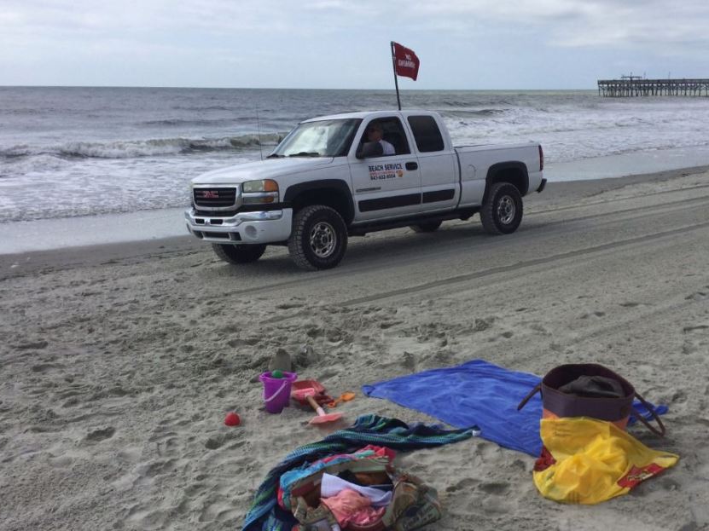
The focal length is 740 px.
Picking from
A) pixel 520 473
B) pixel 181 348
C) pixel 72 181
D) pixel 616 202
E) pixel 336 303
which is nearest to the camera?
pixel 520 473

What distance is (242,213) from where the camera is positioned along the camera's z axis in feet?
28.3

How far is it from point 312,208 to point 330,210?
0.24m

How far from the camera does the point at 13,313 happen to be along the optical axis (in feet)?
24.5

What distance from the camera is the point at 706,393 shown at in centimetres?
471

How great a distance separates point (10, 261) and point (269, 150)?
21.3 meters

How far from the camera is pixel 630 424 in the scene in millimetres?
4269

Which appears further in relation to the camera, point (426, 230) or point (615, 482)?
point (426, 230)

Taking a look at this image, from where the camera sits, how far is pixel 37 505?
372cm

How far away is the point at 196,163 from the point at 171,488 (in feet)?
69.2

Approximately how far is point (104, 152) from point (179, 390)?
24476 millimetres

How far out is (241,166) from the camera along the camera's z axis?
914 centimetres

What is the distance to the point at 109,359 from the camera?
595 cm

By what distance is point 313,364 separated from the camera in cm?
570

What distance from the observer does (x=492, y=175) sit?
1096 centimetres

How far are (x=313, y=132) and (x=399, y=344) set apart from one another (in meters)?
4.57

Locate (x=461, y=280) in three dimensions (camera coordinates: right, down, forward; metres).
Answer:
(1.18, 0.17, 8.20)

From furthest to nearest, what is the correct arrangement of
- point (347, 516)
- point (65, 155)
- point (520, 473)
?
point (65, 155) > point (520, 473) > point (347, 516)

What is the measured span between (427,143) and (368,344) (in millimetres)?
4742

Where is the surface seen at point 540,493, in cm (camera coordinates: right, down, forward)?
(92, 113, 363)

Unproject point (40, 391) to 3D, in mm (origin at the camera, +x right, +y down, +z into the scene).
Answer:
(-2233, 898, 5260)

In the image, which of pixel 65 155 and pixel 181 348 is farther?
pixel 65 155

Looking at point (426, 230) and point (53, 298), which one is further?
point (426, 230)
